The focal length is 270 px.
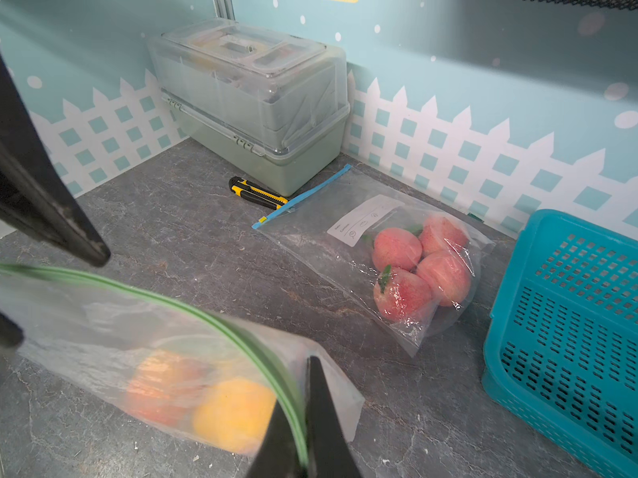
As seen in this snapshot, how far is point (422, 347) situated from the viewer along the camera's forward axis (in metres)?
0.387

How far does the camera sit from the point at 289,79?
1.354 ft

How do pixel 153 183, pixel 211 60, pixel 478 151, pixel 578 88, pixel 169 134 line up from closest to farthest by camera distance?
pixel 578 88 → pixel 211 60 → pixel 478 151 → pixel 153 183 → pixel 169 134

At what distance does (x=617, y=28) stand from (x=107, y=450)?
0.756 m

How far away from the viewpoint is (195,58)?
48.2 cm

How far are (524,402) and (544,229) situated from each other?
9.71 inches

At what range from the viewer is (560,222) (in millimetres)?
390

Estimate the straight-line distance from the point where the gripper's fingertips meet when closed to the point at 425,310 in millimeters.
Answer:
299

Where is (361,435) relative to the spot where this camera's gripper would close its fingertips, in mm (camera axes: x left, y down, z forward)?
(-53, 166, 227)

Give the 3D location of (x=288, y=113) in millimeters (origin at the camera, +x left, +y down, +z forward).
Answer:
(51, -193, 434)

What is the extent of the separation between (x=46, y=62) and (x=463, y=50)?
751 millimetres

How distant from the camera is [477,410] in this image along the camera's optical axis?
0.344m

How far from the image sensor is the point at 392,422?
0.333m

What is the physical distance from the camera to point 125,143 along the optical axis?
2.113ft

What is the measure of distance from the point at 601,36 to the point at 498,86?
0.109 meters

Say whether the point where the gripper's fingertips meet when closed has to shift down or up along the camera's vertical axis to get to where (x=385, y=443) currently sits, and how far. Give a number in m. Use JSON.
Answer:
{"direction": "down", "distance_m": 0.172}

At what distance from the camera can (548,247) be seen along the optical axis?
1.346ft

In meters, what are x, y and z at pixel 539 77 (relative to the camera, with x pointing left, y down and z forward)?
(-0.311, -0.214, 0.394)

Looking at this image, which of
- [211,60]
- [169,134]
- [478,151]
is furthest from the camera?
[169,134]

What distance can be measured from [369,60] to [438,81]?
142 millimetres

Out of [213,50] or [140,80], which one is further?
[140,80]

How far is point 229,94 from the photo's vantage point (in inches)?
18.06

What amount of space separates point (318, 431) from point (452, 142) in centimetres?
55.9

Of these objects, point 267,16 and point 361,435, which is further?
point 267,16

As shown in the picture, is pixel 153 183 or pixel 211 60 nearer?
pixel 211 60

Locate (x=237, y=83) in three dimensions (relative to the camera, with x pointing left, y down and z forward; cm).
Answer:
(13.9, -24.3, 43.6)

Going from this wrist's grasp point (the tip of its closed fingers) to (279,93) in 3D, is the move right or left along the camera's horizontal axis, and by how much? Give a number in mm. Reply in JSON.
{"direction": "left", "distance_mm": 57}
